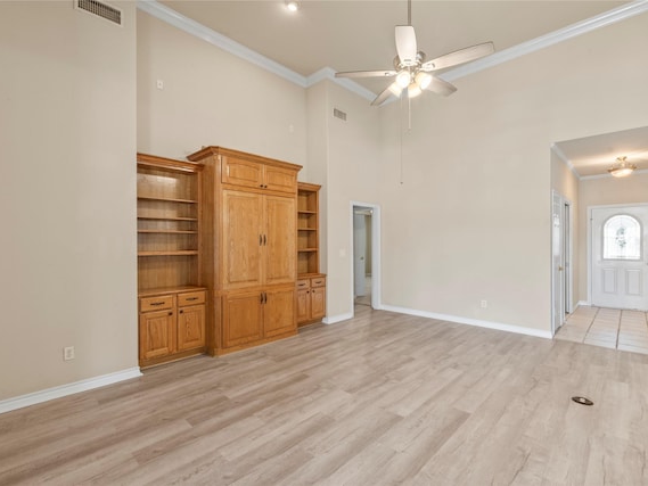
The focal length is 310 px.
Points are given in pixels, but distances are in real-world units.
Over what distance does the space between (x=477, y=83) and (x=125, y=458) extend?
252 inches

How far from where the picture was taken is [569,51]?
171 inches

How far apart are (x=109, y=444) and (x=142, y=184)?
9.05ft

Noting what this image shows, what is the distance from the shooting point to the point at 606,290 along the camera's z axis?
676 cm

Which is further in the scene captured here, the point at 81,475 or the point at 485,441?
the point at 485,441

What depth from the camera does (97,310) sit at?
3.05 m

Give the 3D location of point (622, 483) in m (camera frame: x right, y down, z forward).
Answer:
(1.75, 1.41, 1.87)

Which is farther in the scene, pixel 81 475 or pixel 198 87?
pixel 198 87

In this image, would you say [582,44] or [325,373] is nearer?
[325,373]

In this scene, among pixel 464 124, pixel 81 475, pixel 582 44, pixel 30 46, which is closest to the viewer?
pixel 81 475

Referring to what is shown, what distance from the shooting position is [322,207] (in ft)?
18.0

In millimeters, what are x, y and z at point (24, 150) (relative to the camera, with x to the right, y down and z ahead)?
(-2584, -796, 2677)

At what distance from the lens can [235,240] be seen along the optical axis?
4.07m

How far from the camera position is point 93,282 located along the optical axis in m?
3.03

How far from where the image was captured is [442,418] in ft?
8.33

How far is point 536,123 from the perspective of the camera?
463 centimetres

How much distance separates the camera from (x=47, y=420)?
8.16ft

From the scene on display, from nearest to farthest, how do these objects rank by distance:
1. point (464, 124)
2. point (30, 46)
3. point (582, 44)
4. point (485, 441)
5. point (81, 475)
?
point (81, 475) → point (485, 441) → point (30, 46) → point (582, 44) → point (464, 124)

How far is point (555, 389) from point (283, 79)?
5685 mm

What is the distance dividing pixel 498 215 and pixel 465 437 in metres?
3.72

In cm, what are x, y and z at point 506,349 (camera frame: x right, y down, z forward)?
(238, 140, 412)

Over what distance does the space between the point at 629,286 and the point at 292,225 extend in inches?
277

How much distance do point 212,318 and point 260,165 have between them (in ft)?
6.96
